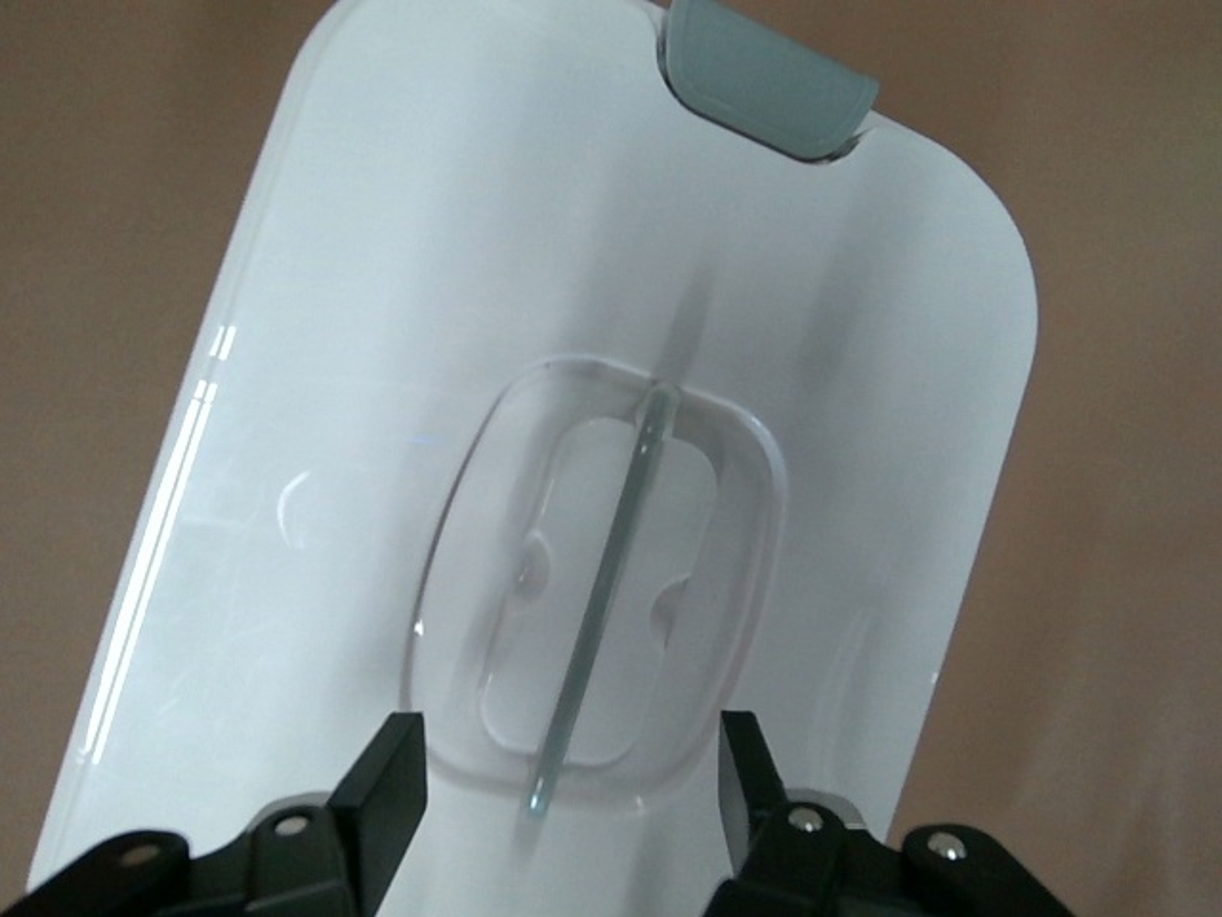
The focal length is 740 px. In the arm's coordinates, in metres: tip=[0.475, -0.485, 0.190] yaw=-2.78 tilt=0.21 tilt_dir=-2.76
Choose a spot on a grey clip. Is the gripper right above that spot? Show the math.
Grey clip: pixel (739, 75)
Spot straight below the gripper: (541, 660)
Gap right in the picture ≈ 0.065 m
Gap up in the picture ≈ 0.172 m
Picture right, in the arm's axes = (cos(yaw), sin(yaw)) = (cos(-2.78), sin(-2.78)) = (-0.935, -0.354)
Picture up, in the arm's axes = (-sin(yaw), cos(yaw)) = (0.354, -0.935)
Move = gap right × picture right + gap up × picture up = 0.065 × (-0.935, -0.354) + 0.172 × (0.354, -0.935) = (0.000, -0.184) m
Goal = tip + move = (0.475, -0.485) + (0.000, -0.184) = (0.475, -0.669) m
Distance to move = √(0.000² + (-0.184)²) = 0.184 m
Lined up (within 0.02 m)? 0.184 ≥ 0.02, so no
